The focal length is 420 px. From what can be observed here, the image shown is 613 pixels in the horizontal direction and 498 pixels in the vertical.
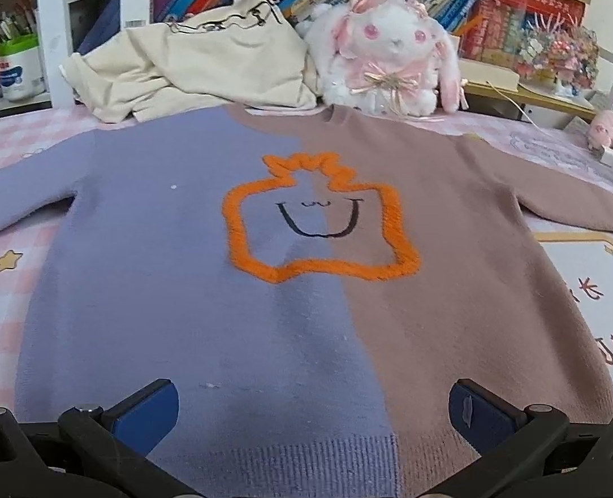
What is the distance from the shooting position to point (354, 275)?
0.278m

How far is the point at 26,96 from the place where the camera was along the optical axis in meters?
0.547

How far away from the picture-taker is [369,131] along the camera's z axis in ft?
1.512

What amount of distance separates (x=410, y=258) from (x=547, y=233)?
0.174 metres

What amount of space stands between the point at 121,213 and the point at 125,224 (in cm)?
1.6

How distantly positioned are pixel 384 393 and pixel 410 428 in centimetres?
2.4

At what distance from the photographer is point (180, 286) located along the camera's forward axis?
0.257 m

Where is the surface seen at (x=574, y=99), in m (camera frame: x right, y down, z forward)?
(0.513, -0.299, 0.659)

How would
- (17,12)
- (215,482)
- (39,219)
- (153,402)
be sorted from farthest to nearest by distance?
(17,12) → (39,219) → (215,482) → (153,402)

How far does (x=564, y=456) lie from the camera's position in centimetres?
7.1

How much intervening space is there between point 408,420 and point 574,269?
0.779 feet

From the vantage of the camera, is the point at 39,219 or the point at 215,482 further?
the point at 39,219

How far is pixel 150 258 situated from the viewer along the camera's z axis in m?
0.274

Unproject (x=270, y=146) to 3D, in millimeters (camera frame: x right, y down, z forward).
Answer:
(-36, -103, 416)

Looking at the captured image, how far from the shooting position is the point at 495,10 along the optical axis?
57.6cm

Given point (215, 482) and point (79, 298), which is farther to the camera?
point (79, 298)

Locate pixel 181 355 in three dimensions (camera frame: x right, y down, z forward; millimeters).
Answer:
(-68, 57, 216)

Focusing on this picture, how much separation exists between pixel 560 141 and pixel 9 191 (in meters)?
0.759

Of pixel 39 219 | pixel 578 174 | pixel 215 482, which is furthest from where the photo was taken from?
pixel 578 174

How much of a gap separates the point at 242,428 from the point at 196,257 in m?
0.131

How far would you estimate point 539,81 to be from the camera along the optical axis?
652mm

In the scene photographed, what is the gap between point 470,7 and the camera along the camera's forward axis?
1.894 feet
